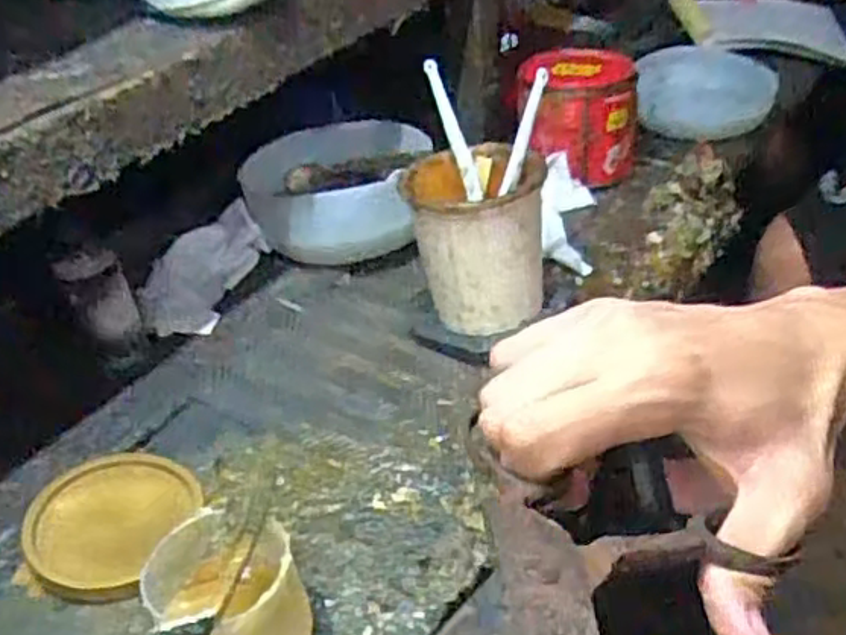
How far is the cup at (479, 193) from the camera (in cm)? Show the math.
Edge pixels: (441, 76), (437, 321)
Physical span: about 16.6 cm
Span in the image = sqrt((441 - 437)^2 + (321 - 76)^2) = 245 px
Focal length: about 900 px
Depth = focal length * physical span / span in the image = 900 * 16.6 / 245 = 61.0 cm
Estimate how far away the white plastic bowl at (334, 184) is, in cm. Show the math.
Edge pixels: (248, 157), (426, 156)
Physical span: about 14.1 cm
Span in the image = sqrt((426 - 248)^2 + (157 - 156)^2) = 178 px
Depth = focal length * physical span / span in the image = 900 * 14.1 / 178 = 71.3 cm
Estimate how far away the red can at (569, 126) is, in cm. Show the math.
Edge pixels: (591, 47), (592, 189)
Physical span: about 12.6 cm
Span in the image = sqrt((592 - 591)^2 + (189 - 47)^2) = 142 px
Depth = focal length * physical span / span in the image = 900 * 12.6 / 142 = 79.9 cm
